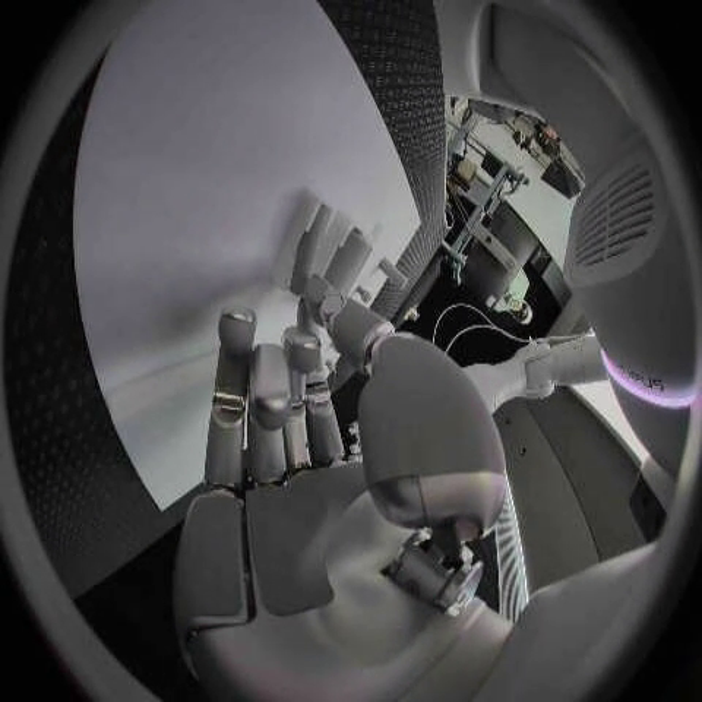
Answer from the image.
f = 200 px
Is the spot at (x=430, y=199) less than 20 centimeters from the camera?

No.

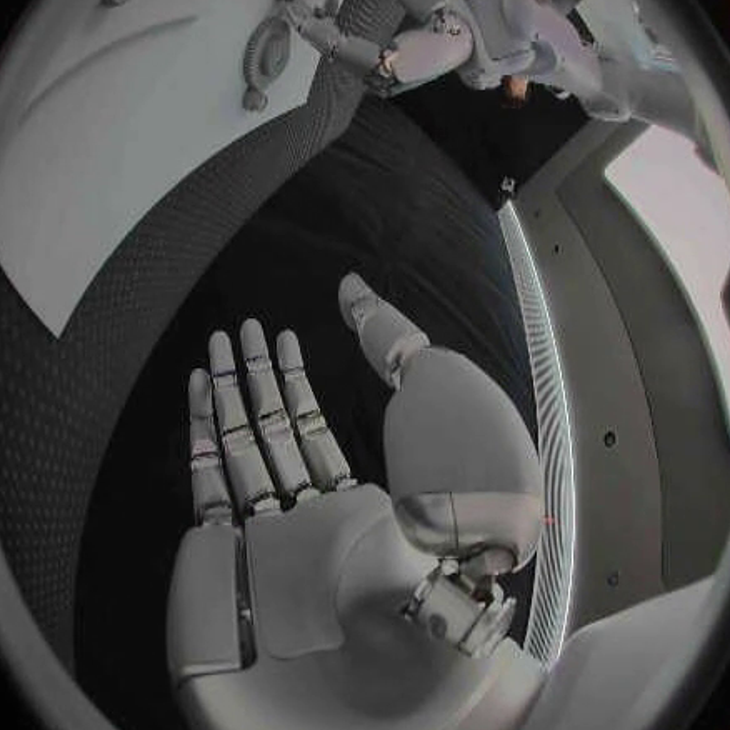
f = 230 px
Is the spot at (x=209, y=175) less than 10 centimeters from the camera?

No.

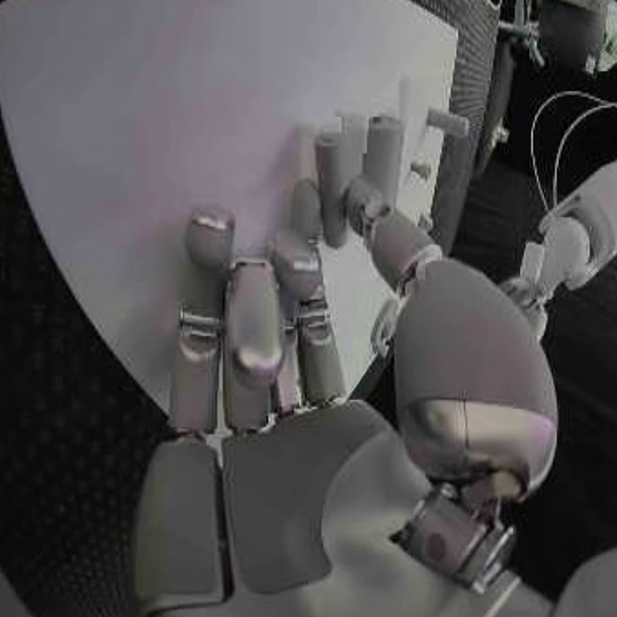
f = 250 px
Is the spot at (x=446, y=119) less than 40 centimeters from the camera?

Yes.

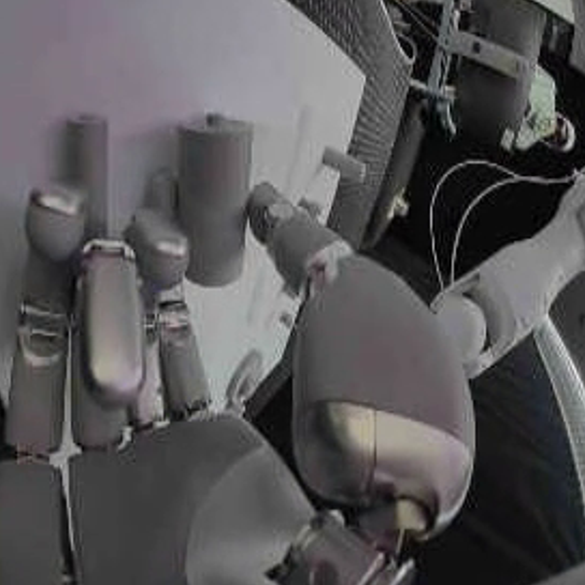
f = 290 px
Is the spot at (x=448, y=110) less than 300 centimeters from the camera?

Yes.

